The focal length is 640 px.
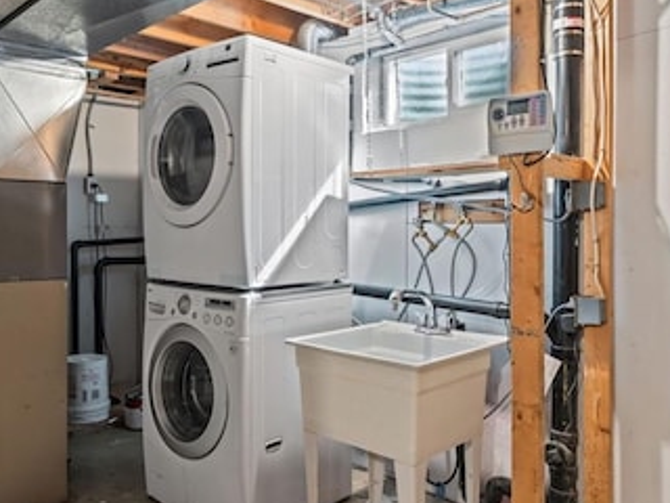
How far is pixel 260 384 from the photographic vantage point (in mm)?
2552

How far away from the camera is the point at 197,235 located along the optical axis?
8.77 feet

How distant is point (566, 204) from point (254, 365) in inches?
52.8

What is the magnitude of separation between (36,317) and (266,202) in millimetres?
1210

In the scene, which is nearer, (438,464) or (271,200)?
(271,200)

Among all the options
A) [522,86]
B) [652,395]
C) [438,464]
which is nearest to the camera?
[522,86]

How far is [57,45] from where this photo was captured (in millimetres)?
2767

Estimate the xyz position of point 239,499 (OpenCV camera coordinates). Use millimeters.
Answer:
(-384, 970, 2520)

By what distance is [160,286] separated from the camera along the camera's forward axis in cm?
284

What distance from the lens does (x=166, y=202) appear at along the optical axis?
2.81 meters

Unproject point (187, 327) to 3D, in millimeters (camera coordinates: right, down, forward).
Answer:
(-647, 328, 2724)

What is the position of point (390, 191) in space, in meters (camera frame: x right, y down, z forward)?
(0.28, -0.33, 3.49)

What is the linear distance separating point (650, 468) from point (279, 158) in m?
1.81

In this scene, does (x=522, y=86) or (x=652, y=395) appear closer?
(x=522, y=86)

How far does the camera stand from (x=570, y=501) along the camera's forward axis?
257 centimetres

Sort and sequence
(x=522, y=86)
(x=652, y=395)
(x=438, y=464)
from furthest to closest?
(x=438, y=464), (x=652, y=395), (x=522, y=86)

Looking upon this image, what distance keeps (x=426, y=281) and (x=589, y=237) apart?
99 centimetres

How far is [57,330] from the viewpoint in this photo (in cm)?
288

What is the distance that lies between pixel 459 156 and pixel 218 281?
148 cm

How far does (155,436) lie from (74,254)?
2.19 m

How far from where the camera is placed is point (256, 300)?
2.54 meters

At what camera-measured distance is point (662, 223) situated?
2442mm

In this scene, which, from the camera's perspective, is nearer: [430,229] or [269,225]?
[269,225]
